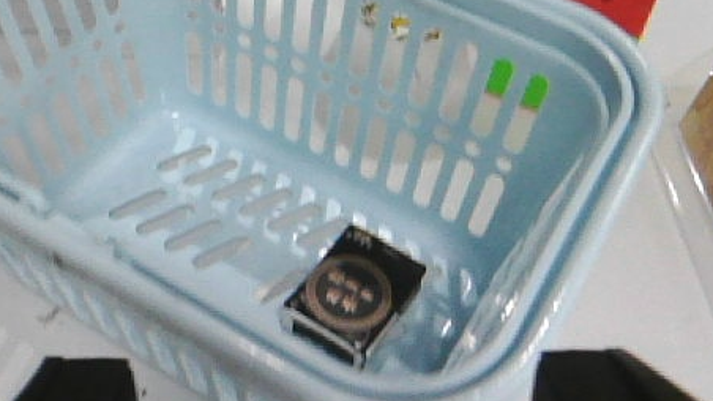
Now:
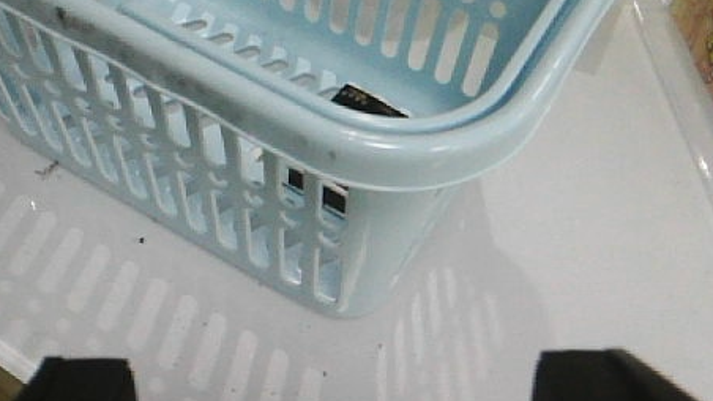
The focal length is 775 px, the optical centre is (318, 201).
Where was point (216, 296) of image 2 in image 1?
out of view
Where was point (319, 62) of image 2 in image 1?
[324, 190]
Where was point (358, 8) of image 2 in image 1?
[363, 147]
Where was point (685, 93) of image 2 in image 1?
[695, 220]
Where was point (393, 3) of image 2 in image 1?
[398, 143]
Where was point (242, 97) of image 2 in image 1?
[237, 357]
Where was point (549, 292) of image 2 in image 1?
out of view
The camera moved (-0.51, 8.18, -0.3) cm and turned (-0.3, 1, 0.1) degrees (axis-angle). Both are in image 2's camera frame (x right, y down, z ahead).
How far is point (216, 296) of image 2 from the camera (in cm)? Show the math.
In image 1: out of view, so can't triangulate
Depth by eye ≈ 41.2 cm
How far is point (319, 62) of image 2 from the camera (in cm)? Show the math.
In image 1: (324, 190)
Lens distortion: small
Without the rotation = (324, 190) rotated by (0.3, -1, -0.1) degrees = (310, 186)
Parallax in y = 186 - 62 = 124 px
Pixels from centre = 186 - 201 = -15 px
Depth = (focal length × move down - pixels from centre × move ahead) / parallax = (775 × 8.18 - (-15) × (-0.3)) / 124 = (6339.5 - 4.5) / 124 = 6335 / 124 = 51.1 cm
